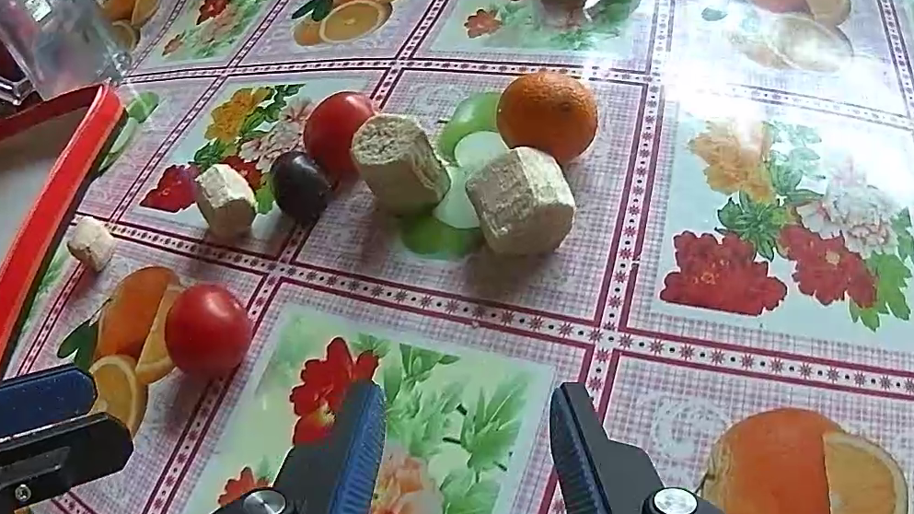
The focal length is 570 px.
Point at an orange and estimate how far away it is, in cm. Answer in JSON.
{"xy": [546, 108], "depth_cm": 18.8}
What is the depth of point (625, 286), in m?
0.175
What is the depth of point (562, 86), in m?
0.188
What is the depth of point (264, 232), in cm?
22.5
